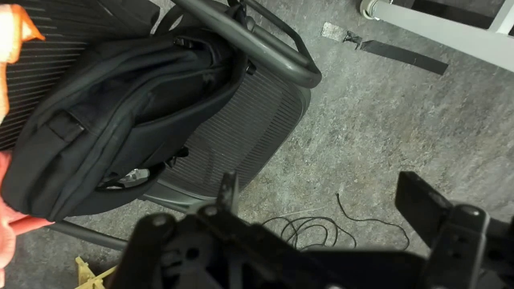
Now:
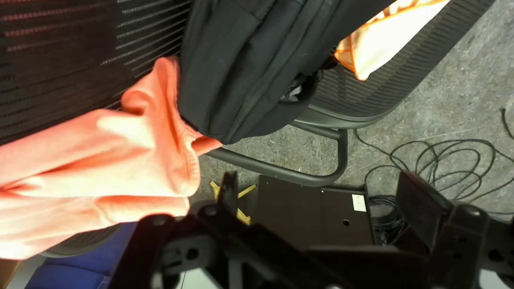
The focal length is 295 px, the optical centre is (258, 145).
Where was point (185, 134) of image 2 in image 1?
[3, 214]
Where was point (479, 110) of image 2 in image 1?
[321, 193]
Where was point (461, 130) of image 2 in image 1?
[311, 209]
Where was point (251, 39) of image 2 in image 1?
[62, 153]
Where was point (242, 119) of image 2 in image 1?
[62, 203]
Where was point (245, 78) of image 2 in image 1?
[59, 175]
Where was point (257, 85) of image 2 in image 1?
[71, 180]
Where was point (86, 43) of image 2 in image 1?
out of view
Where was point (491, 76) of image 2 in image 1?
[326, 168]
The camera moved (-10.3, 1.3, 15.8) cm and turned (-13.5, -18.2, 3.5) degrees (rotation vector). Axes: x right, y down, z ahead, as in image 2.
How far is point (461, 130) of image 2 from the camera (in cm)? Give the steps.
Same point in image 1: (311, 209)
Lens distortion: small
Corrected for the turn = (311, 209) rotated by (13.5, 18.2, -3.5) degrees = (417, 135)
Parallax in x = 417 - 461 = -44 px
Pixels from centre = 417 - 258 = 159 px
Depth = (focal length * move right - pixels from centre * move ahead) / parallax = (295 * (-10.3) - 159 * 15.8) / (-44) = (-3038.5 - 2512.2) / (-44) = -5550.7 / (-44) = 126.2 cm
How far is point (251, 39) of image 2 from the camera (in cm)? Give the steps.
Same point in image 1: (62, 153)
Lens distortion: small
Corrected for the turn = (62, 153) rotated by (13.5, 18.2, -3.5) degrees = (174, 94)
Parallax in x = 174 - 251 = -77 px
Pixels from centre = 174 - 258 = -84 px
Depth = (focal length * move right - pixels from centre * move ahead) / parallax = (295 * (-10.3) - (-84) * 15.8) / (-77) = (-3038.5 - (-1327.2)) / (-77) = -1711.3 / (-77) = 22.2 cm
